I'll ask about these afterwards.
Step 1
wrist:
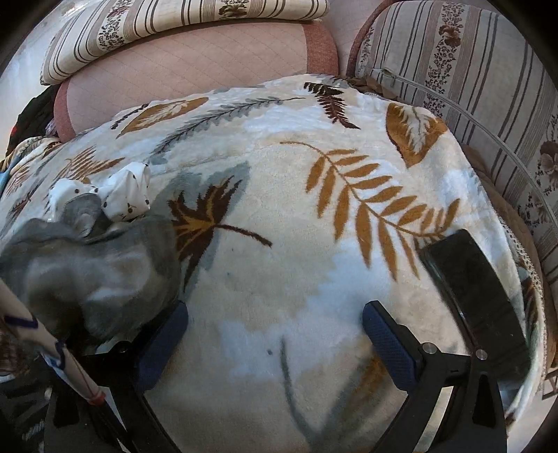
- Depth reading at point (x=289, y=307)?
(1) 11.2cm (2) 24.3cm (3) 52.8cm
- 1
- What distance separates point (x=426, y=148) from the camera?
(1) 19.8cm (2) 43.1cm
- 1
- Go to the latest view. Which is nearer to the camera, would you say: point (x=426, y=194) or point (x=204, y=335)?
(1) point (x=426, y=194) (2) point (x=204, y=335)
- 2
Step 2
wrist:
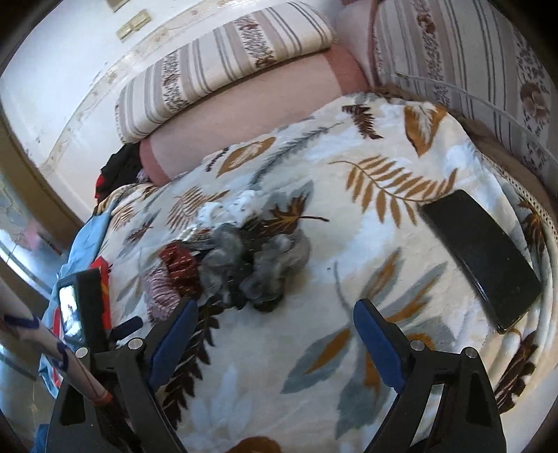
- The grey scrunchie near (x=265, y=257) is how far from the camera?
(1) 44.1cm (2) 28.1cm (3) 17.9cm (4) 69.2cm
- 3
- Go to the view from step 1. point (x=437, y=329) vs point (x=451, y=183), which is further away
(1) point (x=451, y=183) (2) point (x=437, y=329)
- 1
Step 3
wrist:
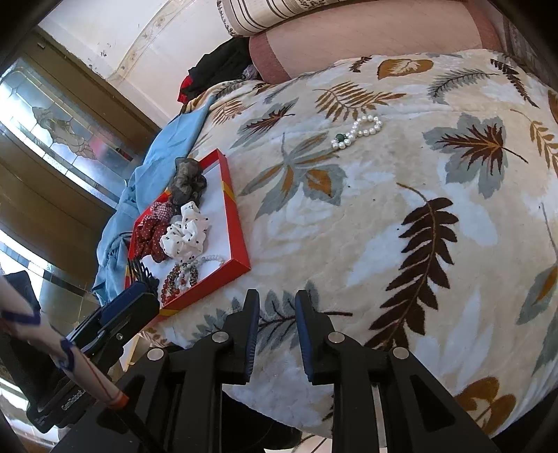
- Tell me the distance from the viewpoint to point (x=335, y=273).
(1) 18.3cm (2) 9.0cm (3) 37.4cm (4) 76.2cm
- 1
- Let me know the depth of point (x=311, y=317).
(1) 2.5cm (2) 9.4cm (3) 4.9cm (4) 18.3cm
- 2
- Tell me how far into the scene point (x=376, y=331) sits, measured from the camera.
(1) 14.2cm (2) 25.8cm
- 1
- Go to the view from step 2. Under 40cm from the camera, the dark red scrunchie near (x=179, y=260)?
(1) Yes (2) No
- 1
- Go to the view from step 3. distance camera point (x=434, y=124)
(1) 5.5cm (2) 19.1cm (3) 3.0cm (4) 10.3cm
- 2
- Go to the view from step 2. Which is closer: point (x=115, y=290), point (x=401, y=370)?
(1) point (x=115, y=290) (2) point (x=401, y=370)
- 2
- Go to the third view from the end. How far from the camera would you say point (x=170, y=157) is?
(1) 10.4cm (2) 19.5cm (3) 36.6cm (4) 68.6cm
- 2
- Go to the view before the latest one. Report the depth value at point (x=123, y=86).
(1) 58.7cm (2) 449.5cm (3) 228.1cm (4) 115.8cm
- 1
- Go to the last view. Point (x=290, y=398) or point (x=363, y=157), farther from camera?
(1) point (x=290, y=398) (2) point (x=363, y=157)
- 2
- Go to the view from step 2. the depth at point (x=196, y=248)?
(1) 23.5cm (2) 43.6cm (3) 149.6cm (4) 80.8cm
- 1
